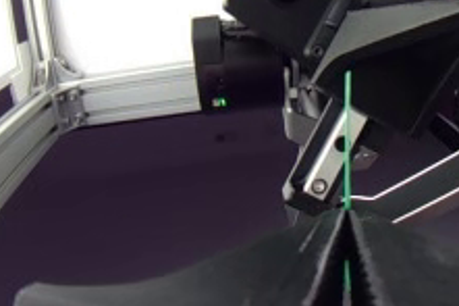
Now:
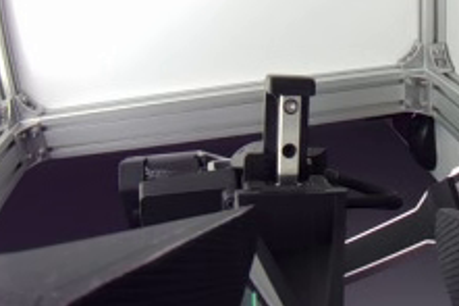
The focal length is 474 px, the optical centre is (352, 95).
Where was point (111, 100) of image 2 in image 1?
[154, 64]
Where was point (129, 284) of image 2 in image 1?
on the gripper
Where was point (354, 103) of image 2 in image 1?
hidden
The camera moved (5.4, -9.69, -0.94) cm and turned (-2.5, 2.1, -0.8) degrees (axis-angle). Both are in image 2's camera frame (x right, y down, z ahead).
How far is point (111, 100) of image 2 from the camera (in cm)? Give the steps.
In image 1: (154, 64)
Lens distortion: too large to triangulate
Depth by eye ≈ 72.9 cm
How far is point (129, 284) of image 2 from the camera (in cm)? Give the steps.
In image 1: it moves with the camera, so can't triangulate
Depth by eye ≈ 6.0 cm
